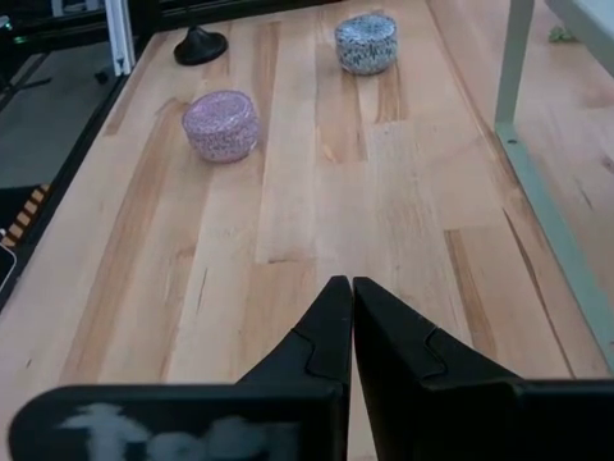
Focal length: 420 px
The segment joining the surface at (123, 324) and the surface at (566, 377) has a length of 10.4 inches.
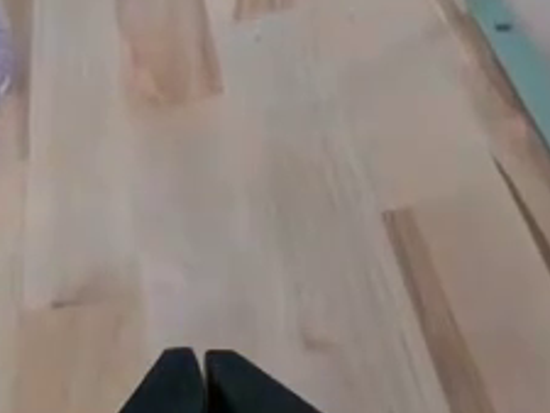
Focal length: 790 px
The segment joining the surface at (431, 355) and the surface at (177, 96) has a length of 6.3 inches.
